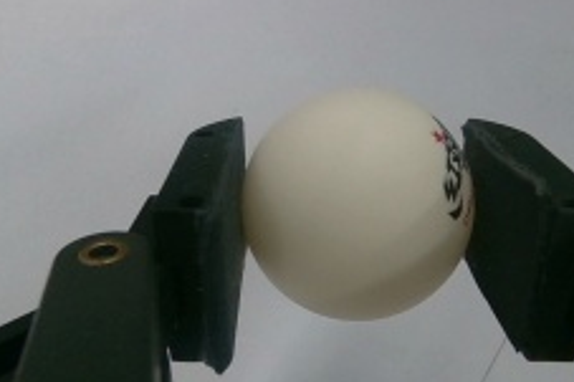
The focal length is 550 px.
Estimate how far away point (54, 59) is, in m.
0.235
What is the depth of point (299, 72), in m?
0.259
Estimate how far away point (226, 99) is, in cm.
24.1
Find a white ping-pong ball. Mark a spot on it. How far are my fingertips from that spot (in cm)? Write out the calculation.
Where the fingertips would meet: pixel (342, 188), depth ~ 10.8 cm
White ping-pong ball: pixel (352, 206), depth ~ 8.8 cm
Forward = object depth - fingertip depth = 8.8 - 10.8 = -2.0 cm
Right of the fingertips ~ 0.1 cm
Down from the fingertips ~ 0.4 cm
Straight-line distance = sqrt(forward**2 + right**2 + down**2) = sqrt((-2.0)**2 + 0.1**2 + 0.4**2) = 2.0 cm
